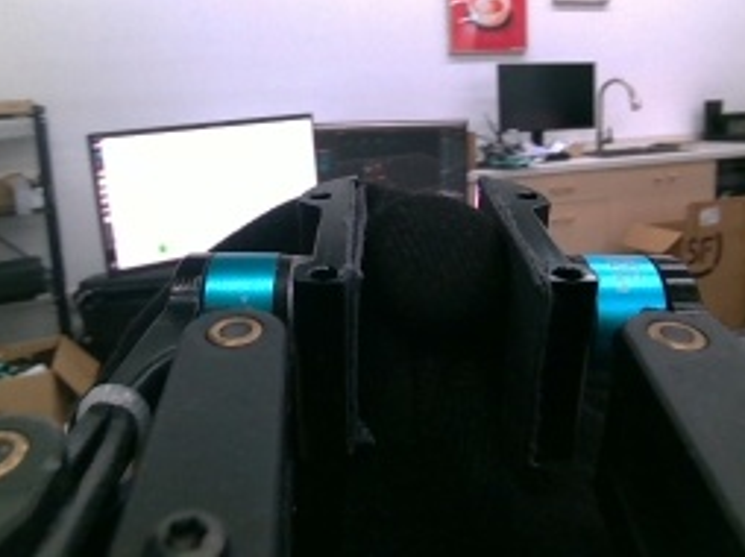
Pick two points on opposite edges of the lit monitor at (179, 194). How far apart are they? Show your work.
Actual size ≈ 58.1 cm
Edge pixels: (97, 202), (314, 181)
Size in the image = √((314 - 97)² + (202 - 181)²) = 218 px
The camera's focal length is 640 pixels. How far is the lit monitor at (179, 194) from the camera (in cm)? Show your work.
Distance = focal length × actual size / size in the image = 640 × 58.1 / 218 = 170.6 cm
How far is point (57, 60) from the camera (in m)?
2.739
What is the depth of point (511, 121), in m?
3.338
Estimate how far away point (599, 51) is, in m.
3.635
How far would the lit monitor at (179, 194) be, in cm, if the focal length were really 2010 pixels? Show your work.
Distance = focal length × actual size / size in the image = 2010 × 58.1 / 218 = 535.7 cm
